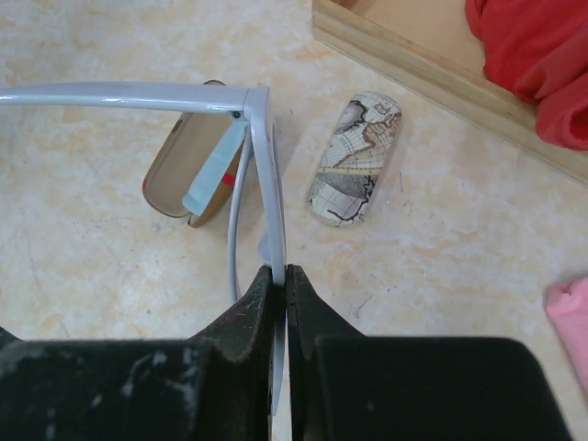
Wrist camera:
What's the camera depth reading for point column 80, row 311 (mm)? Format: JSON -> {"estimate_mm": 370}
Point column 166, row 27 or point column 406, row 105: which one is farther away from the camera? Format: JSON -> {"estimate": "point column 166, row 27"}
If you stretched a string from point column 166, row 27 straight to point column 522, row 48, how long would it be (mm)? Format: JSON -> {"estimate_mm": 438}
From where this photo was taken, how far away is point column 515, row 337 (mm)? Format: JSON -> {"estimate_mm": 333}
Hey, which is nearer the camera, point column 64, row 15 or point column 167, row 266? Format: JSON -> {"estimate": "point column 167, row 266"}
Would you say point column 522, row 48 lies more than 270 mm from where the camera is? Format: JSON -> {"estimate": true}
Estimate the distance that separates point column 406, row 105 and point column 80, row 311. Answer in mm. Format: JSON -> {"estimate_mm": 425}
